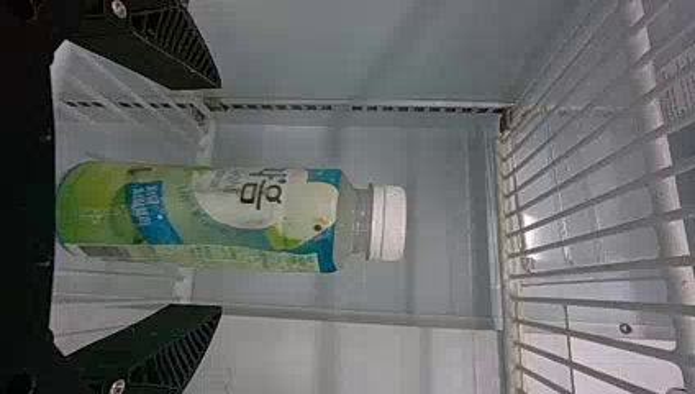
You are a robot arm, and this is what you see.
depth of pixel <508, 161> (centimeters)	30.6
dist pixel <425, 375> to pixel <227, 352> (centimeters)	16.5
pixel <448, 229> camera range (centimeters)	33.1
real distance pixel <51, 227> to pixel <279, 96> (centimeters)	26.1
est. distance pixel <448, 229> to pixel <464, 371> (centimeters)	12.0
farther item, pixel <51, 227> vs pixel <227, 352>	pixel <227, 352>
pixel <464, 371> depth estimate (centimeters)	28.4
pixel <279, 96> distance to camera (centimeters)	31.9
